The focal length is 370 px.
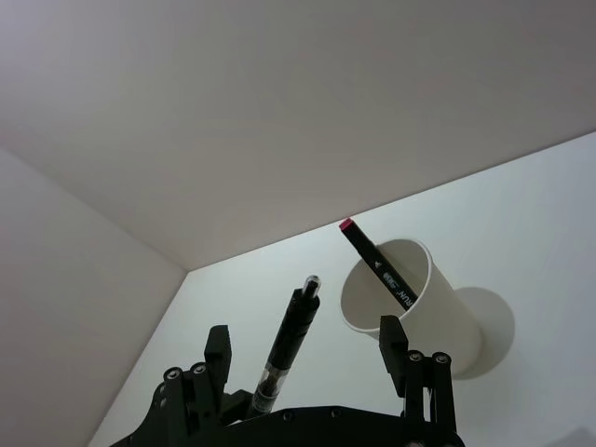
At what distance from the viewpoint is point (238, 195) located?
0.700 metres

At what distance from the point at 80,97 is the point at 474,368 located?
2.382 feet

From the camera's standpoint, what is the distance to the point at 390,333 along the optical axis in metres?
0.160

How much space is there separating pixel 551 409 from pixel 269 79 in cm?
45.6

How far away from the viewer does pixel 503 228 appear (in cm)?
40.8

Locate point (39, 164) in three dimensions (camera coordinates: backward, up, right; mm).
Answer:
(-907, 148, -640)

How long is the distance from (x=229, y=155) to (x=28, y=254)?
53.0cm

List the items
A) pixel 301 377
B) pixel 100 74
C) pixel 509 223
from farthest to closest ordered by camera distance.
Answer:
1. pixel 100 74
2. pixel 301 377
3. pixel 509 223

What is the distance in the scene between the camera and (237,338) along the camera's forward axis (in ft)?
2.017

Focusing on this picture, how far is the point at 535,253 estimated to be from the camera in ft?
1.186

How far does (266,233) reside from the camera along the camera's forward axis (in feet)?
2.505

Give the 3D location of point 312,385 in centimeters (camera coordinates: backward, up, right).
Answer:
(-44.4, -19.6, 2.0)

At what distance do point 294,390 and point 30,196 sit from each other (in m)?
0.737

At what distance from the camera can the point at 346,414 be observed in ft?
0.378

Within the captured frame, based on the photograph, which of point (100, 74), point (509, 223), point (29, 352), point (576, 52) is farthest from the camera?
point (29, 352)

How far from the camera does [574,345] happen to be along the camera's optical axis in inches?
11.49

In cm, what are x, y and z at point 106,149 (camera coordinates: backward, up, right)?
(-74.9, 15.3, -38.9)

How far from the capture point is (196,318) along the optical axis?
0.769m

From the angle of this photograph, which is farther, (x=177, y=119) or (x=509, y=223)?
(x=177, y=119)

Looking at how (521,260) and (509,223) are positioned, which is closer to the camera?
(521,260)

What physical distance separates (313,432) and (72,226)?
0.910m

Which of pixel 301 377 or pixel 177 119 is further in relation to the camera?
pixel 177 119

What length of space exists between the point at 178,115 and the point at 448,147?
41.5cm
